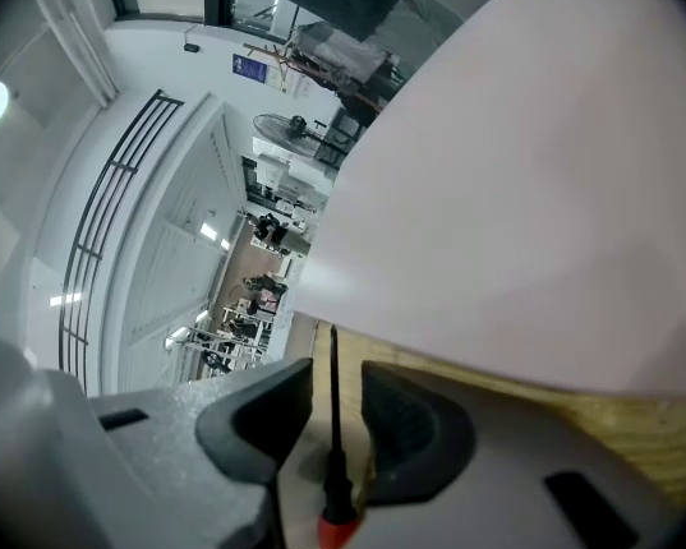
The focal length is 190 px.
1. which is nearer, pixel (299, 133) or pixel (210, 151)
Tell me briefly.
Pixel (299, 133), I think.
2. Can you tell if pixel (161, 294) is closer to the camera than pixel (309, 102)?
No.
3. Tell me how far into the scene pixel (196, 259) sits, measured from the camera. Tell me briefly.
13.1 ft.
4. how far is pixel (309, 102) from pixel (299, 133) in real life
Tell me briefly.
Approximately 2.6 ft.
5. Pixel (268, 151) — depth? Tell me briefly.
Roughly 8.1 ft from the viewpoint.
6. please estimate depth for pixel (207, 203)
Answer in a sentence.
It's 11.8 ft away.
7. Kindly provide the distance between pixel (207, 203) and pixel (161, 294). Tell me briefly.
Roughly 7.1 ft.
